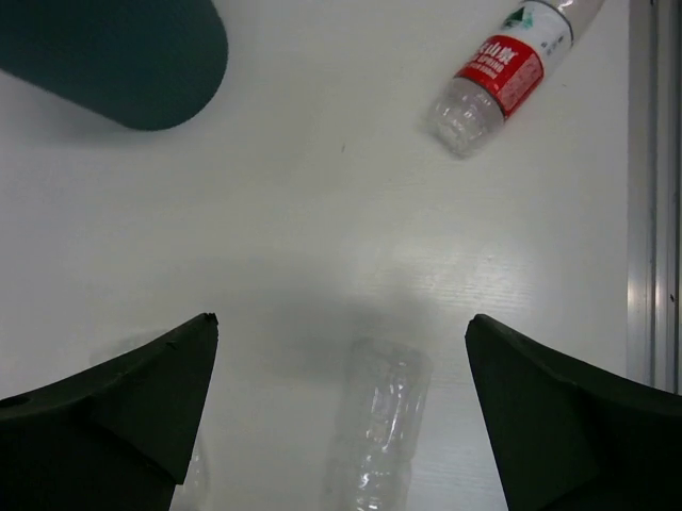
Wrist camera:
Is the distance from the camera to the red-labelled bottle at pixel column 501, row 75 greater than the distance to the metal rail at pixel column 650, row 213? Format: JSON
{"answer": false}
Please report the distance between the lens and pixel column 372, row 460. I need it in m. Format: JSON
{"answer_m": 0.399}
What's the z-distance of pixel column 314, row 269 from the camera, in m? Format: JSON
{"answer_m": 0.417}
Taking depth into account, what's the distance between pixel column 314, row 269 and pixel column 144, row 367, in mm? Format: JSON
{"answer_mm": 321}
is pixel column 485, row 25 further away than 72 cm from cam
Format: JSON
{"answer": false}
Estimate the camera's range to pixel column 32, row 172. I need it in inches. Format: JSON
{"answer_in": 18.0}
